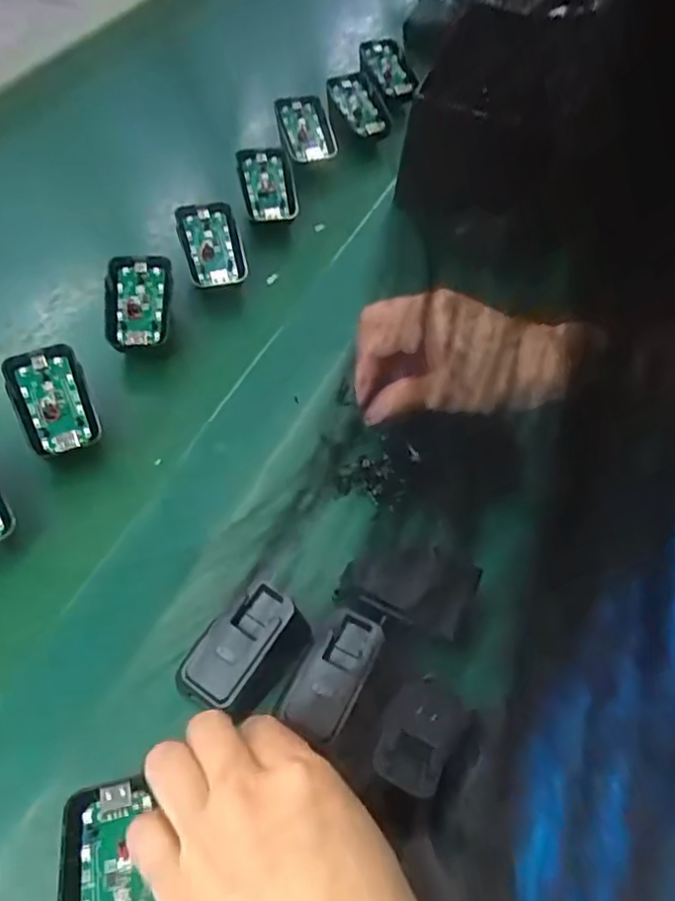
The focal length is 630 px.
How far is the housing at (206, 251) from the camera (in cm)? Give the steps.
Edge pixels: (199, 205), (224, 287)
True span ~ 6.4 cm
Span in pixels = sqrt((224 - 199)**2 + (287 - 205)**2) = 86 px
Depth = focal length * true span / span in pixels = 630 * 6.4 / 86 = 46.9 cm
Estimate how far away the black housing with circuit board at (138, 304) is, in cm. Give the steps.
Edge pixels: (138, 257), (138, 350)
True span ~ 6.4 cm
Span in pixels = 350 - 257 = 93 px
Depth = focal length * true span / span in pixels = 630 * 6.4 / 93 = 43.4 cm
